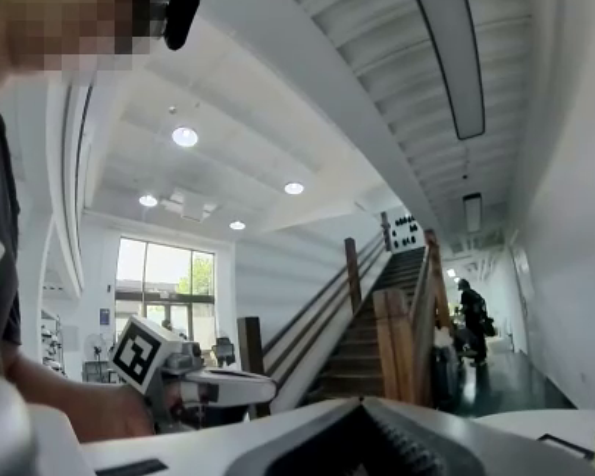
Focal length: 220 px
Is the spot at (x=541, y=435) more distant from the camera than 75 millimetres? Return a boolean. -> True
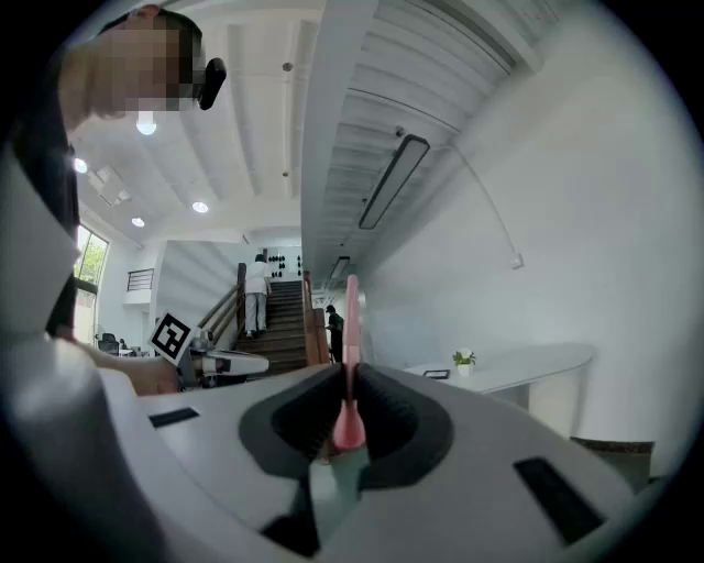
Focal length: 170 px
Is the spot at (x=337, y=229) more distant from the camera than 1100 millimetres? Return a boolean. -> True
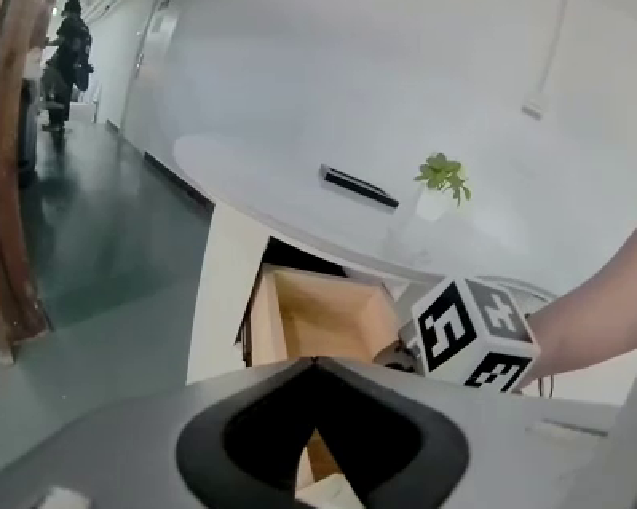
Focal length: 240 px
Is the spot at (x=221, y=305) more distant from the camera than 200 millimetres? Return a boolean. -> True
